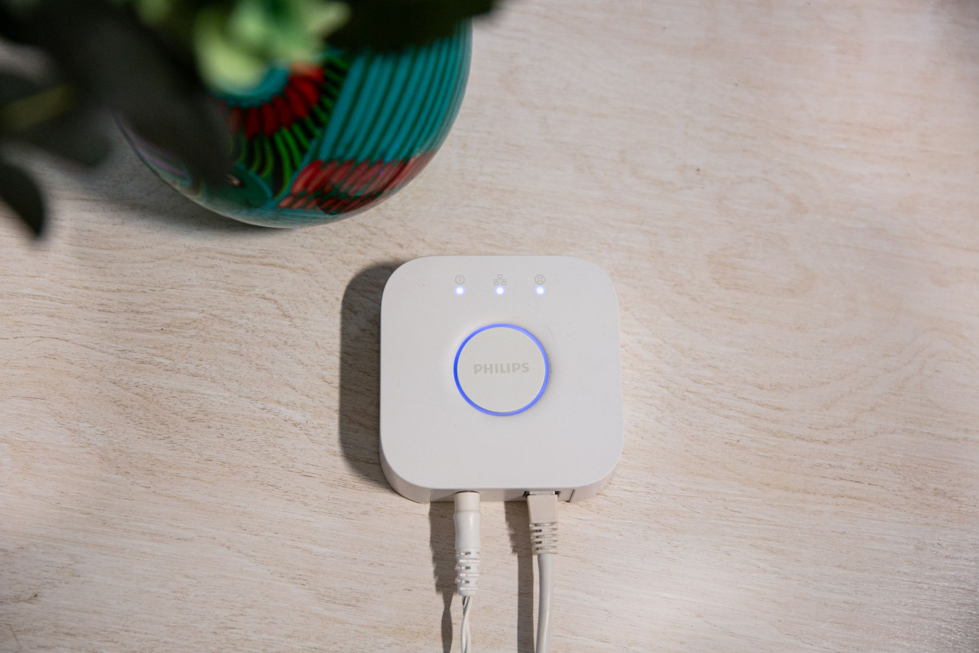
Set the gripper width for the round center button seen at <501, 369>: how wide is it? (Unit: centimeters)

3.5 cm

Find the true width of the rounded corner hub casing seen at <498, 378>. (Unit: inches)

3.9 in

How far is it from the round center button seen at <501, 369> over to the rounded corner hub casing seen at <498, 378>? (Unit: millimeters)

4 mm

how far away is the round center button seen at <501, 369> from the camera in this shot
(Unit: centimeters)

36.6 cm

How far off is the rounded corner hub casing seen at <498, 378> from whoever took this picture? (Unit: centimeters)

36.5 cm

